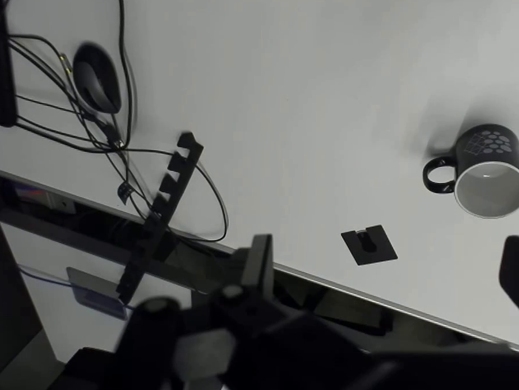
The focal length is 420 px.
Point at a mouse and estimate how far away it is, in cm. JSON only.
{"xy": [96, 78], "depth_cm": 68.7}
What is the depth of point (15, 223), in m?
1.09
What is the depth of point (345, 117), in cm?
62.0
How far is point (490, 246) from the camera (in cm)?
67.5
